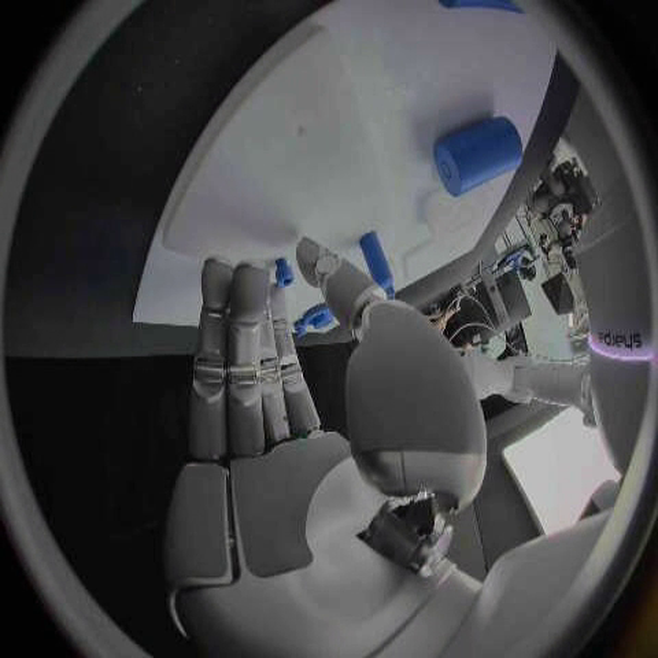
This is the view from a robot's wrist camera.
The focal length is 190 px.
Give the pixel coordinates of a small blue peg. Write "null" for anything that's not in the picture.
(373,259)

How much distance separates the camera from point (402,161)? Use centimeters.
~9.2 cm.

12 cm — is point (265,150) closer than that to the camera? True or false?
True.

